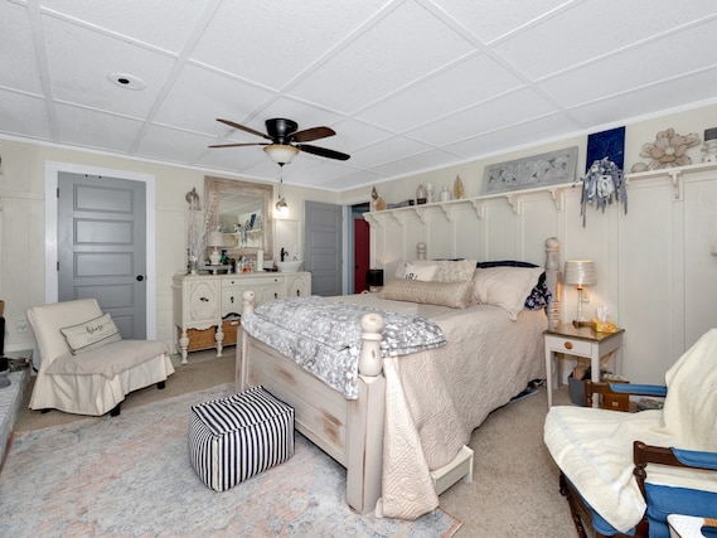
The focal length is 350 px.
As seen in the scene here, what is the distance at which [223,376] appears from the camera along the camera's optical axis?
3666 millimetres

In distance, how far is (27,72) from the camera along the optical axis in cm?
235

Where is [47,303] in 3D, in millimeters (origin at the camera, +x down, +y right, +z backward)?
(365, -3329, -3887)

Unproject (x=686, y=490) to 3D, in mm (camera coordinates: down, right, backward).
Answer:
(780, 1154, -1158)

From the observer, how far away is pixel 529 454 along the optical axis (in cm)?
213

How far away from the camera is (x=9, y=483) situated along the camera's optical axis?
1982 mm

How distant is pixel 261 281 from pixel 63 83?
110 inches

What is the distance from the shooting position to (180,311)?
14.0 ft

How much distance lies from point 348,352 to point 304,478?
0.82 metres

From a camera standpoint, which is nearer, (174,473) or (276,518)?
(276,518)

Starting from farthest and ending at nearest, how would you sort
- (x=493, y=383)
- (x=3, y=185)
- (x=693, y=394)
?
(x=3, y=185) → (x=493, y=383) → (x=693, y=394)

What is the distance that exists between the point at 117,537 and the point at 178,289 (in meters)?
3.16

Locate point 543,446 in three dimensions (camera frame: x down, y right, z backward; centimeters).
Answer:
(116, 121, -220)

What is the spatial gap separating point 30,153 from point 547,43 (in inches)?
190

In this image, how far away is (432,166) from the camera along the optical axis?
174 inches

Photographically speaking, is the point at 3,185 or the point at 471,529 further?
the point at 3,185

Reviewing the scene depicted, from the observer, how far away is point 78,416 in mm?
2799

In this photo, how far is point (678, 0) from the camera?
152cm

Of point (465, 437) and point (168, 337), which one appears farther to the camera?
point (168, 337)

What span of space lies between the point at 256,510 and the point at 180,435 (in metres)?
1.04

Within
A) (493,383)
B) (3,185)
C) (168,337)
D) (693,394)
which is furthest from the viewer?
(168,337)

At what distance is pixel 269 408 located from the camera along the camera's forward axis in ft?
6.71

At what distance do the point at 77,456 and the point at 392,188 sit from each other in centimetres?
427
